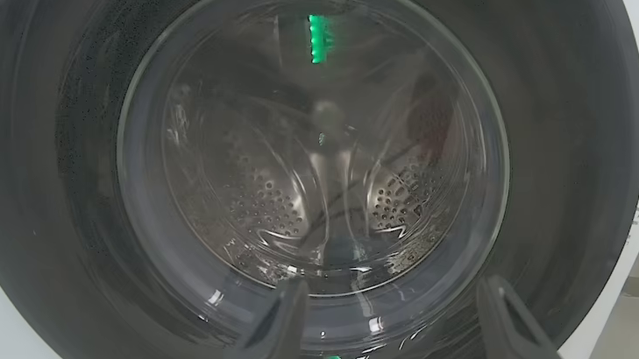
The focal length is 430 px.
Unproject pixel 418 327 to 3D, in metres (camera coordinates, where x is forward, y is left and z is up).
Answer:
(0.399, -0.098, -0.147)

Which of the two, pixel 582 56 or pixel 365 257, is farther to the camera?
pixel 365 257

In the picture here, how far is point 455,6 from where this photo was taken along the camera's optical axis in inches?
12.49

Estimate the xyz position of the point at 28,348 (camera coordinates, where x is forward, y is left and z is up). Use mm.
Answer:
(407, 266, -155)

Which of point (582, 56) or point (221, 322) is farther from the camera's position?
point (221, 322)

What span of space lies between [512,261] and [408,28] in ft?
0.716

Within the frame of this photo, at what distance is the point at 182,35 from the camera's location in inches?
13.89

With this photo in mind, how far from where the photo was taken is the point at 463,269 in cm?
38.3

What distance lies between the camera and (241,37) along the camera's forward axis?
0.358m

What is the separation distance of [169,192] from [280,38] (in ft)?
0.544

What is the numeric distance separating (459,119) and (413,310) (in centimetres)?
19.0

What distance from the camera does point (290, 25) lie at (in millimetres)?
350

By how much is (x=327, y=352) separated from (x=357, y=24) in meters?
0.300

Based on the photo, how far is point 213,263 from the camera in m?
0.424

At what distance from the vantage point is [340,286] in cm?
42.7

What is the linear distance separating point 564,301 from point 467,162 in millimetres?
151

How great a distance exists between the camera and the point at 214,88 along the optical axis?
38.2 centimetres

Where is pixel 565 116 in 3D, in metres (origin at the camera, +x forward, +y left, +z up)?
(0.311, -0.190, 0.051)

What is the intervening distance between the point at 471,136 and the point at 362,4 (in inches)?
5.28

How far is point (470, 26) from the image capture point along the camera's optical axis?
0.321 meters
